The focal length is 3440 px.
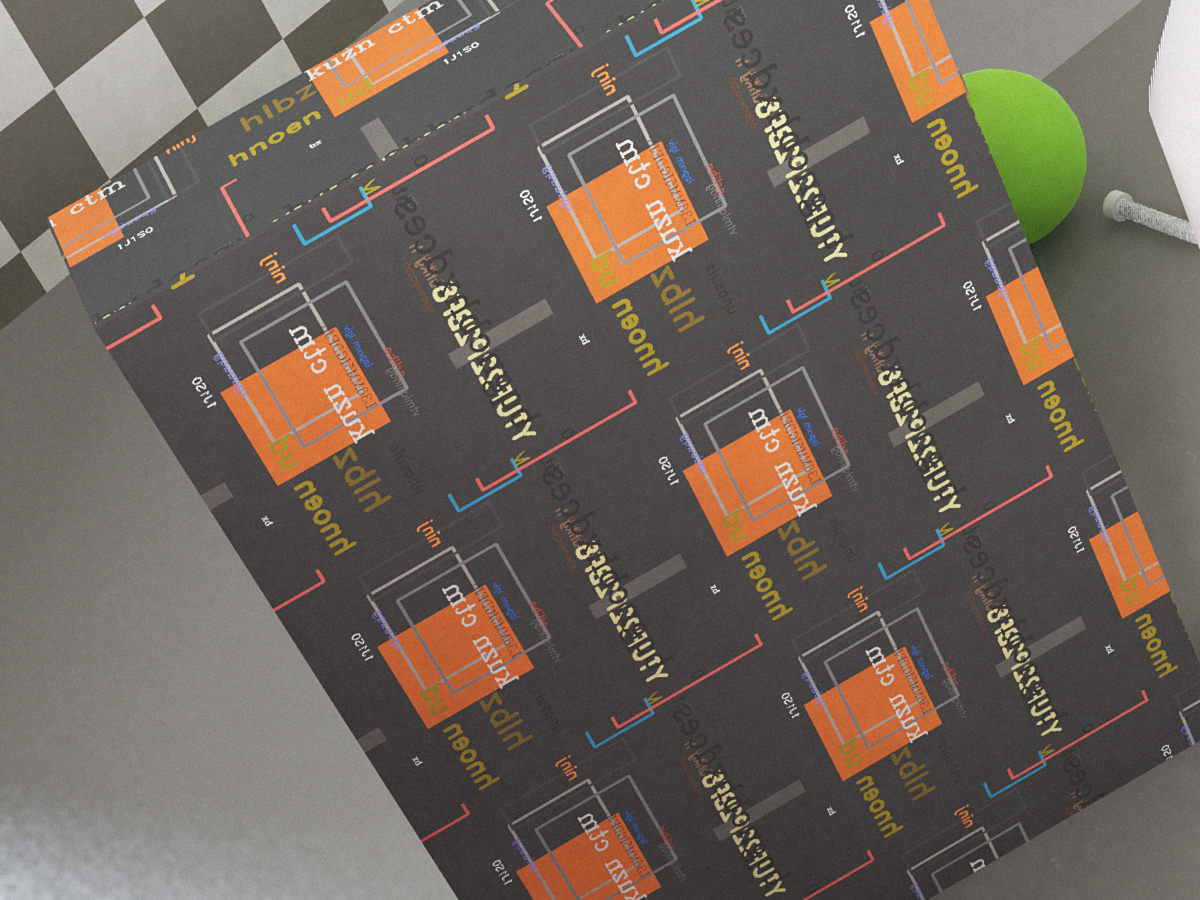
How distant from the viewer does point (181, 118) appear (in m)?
1.403

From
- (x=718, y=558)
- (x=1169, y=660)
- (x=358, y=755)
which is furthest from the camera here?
(x=358, y=755)

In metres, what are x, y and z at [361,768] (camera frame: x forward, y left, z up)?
(1.055, 0.073, -0.098)

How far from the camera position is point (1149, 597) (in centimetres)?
89.1

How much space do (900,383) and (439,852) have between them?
164 millimetres

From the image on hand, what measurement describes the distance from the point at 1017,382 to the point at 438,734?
0.165 m

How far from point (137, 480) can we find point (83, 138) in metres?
0.215

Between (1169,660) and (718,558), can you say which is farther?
(1169,660)

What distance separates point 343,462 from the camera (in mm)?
788

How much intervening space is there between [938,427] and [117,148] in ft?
2.054

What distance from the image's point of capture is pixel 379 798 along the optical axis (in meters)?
1.042

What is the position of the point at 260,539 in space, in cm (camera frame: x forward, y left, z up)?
(79.1, 7.8, -2.1)

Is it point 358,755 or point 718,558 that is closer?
point 718,558

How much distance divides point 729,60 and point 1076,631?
204 millimetres

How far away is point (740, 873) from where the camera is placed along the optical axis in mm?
893

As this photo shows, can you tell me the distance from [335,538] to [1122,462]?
1.013 ft

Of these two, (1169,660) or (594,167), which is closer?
(594,167)

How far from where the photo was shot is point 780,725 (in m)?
0.872

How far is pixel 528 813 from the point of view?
33.81 inches

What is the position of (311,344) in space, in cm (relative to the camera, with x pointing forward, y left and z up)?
(76.9, 6.4, 2.4)

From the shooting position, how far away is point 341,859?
102.8cm

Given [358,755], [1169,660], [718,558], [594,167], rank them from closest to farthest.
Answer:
[594,167], [718,558], [1169,660], [358,755]

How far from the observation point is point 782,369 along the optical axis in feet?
2.675
